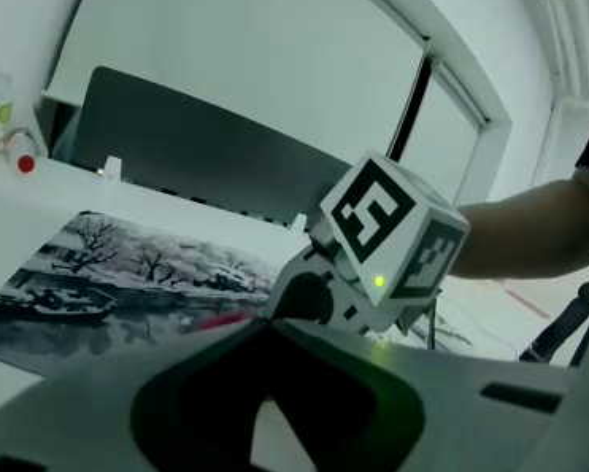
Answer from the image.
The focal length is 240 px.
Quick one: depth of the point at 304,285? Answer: Estimated at 226mm.
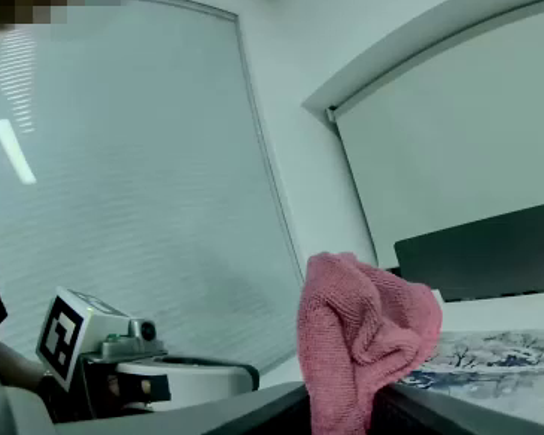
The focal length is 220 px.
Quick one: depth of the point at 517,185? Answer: Estimated at 468mm.
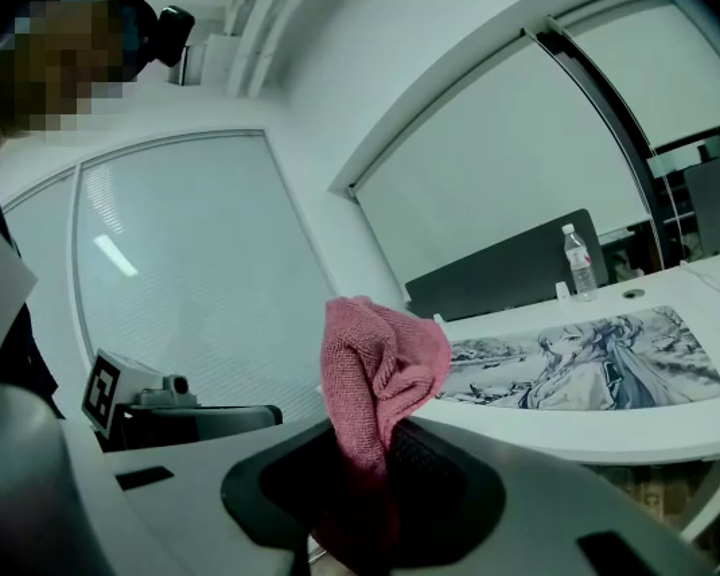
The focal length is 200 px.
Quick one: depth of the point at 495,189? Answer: Estimated at 727mm.
